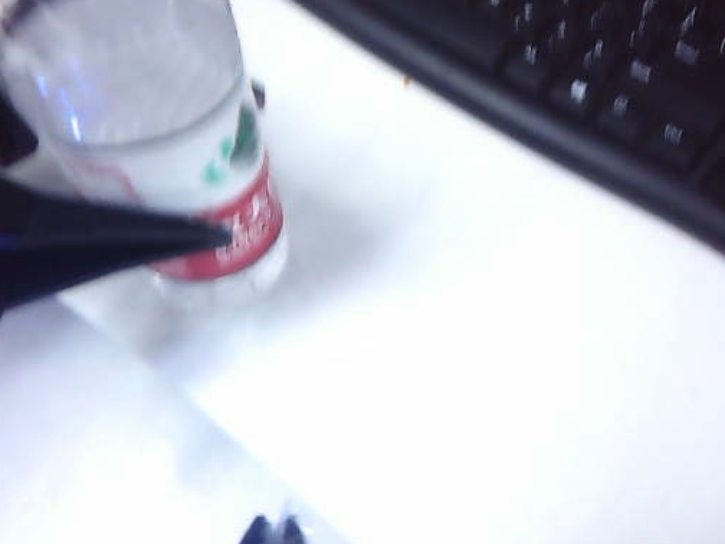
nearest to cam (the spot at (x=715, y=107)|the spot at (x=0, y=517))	The spot at (x=0, y=517).
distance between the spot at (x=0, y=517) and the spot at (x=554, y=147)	27.6 cm.
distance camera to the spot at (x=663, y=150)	28.5 cm.
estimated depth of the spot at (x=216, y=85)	16.1 cm.
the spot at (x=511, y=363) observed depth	27.2 cm.
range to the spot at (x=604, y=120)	29.3 cm.
